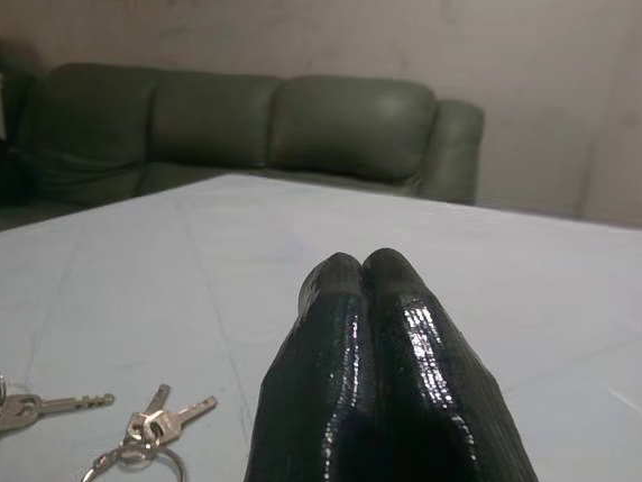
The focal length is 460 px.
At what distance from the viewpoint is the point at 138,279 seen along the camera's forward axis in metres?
0.365

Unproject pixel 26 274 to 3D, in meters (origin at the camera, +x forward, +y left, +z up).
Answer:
(0.357, 0.232, -0.027)

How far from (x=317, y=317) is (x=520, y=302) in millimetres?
369

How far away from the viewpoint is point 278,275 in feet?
1.304

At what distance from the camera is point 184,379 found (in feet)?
0.811

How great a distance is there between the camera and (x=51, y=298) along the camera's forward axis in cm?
32.4

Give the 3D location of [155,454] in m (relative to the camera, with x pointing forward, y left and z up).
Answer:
(0.194, 0.071, -0.092)

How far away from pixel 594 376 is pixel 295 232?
1.081 ft

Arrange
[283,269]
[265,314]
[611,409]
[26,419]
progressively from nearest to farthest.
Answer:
[26,419], [611,409], [265,314], [283,269]

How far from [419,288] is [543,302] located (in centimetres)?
36.7

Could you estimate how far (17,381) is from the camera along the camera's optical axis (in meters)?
0.233

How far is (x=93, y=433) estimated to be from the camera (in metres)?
0.205

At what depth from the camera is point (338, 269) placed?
0.289 ft

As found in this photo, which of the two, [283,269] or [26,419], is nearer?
[26,419]

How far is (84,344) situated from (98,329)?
0.018m

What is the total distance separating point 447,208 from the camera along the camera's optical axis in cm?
72.6

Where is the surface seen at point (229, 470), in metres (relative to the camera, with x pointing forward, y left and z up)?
(0.190, 0.039, -0.097)

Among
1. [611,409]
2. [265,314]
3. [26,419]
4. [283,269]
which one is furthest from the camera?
[283,269]

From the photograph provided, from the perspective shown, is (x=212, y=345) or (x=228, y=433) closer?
(x=228, y=433)

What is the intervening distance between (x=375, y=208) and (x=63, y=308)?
467 mm

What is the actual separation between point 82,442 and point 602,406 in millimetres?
271

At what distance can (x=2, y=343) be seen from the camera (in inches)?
10.44

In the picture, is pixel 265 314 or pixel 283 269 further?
pixel 283 269
